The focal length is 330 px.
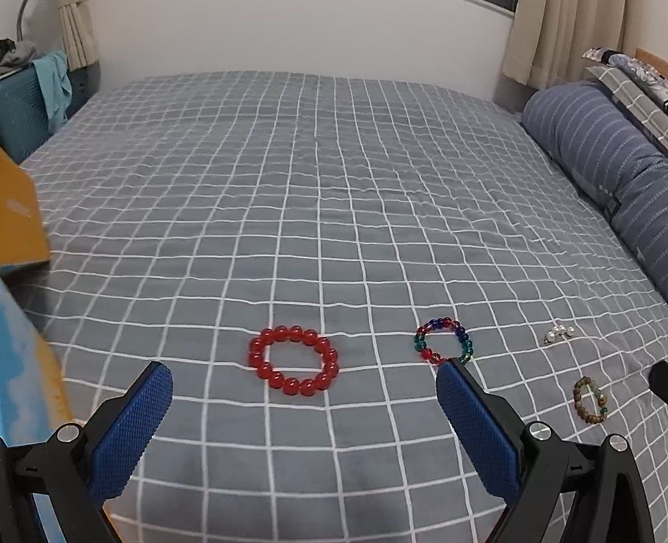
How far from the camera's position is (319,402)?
24.9cm

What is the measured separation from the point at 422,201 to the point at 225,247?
32.6cm

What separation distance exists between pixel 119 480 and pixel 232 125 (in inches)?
29.80

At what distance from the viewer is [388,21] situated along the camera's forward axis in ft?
2.675

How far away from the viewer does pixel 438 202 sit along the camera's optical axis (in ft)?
1.738

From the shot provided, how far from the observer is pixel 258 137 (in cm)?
64.5

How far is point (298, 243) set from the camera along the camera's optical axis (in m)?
0.398

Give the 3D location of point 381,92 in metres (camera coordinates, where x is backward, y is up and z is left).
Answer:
(-0.870, 0.532, -0.152)

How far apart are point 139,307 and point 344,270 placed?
22.7 cm

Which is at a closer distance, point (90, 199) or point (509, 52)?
point (90, 199)

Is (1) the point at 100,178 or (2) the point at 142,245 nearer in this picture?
(2) the point at 142,245

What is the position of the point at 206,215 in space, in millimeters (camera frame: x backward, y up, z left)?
(-424, 79, 175)

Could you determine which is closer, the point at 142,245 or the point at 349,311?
the point at 349,311

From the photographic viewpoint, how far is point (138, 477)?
0.565 ft

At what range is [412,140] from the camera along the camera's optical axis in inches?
28.53

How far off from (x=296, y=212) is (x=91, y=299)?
0.291 meters

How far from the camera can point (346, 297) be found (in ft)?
1.112
